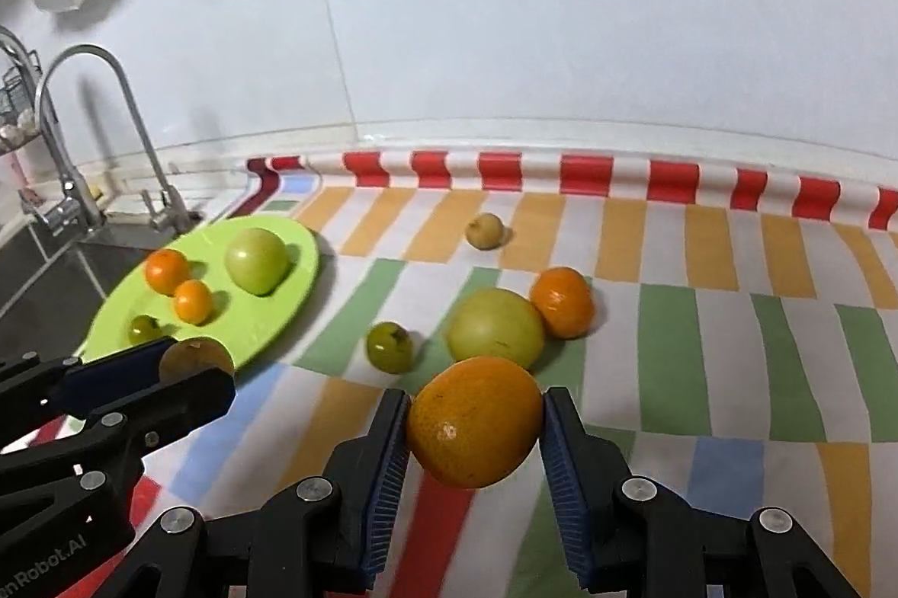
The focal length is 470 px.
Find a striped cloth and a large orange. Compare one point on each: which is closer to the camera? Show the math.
Striped cloth: pixel (859, 377), depth ≈ 20.8 cm
Large orange: pixel (474, 422), depth ≈ 10.4 cm
Compare the depths: 10.4 < 20.8
Closer to the camera: large orange
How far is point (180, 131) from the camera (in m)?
0.512
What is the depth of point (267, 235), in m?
0.321
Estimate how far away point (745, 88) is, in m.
0.313
